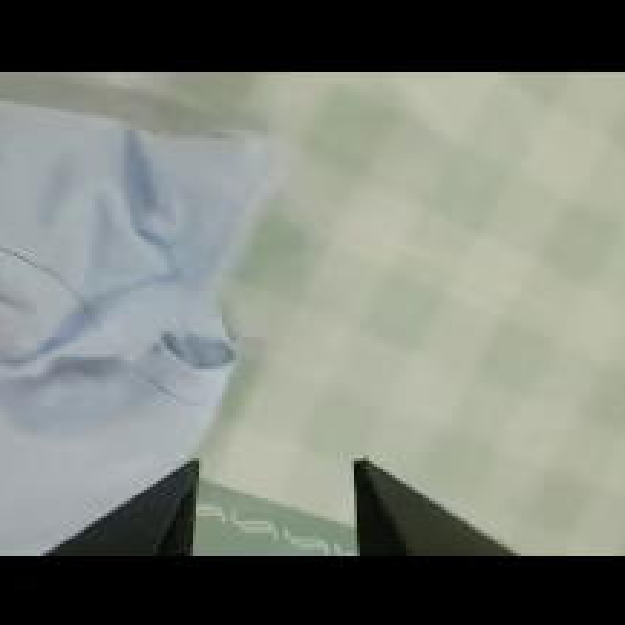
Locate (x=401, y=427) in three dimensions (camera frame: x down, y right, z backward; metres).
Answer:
(0.071, 0.055, -0.409)

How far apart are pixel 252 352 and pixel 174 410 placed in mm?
57

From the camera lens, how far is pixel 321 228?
0.376m

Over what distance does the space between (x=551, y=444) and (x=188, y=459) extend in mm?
232

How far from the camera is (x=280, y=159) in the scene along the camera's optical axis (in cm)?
36.4

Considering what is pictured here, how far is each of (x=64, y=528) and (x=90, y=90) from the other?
9.68 inches

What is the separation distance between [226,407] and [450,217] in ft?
0.561

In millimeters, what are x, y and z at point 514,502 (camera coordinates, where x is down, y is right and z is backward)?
(125, 132, -435)

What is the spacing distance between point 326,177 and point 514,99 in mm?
113

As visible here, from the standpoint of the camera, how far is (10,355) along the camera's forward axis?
354 millimetres

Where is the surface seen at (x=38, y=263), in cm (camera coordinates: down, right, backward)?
(-2.7, -14.7, -34.9)

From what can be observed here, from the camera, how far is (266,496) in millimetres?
400

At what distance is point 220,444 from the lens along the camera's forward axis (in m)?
0.388

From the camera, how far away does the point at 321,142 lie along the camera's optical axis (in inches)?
14.44

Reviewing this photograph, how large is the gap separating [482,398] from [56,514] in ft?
0.876

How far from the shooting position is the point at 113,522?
14.2 centimetres

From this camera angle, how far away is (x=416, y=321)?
39.8cm

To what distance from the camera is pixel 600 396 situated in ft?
1.418
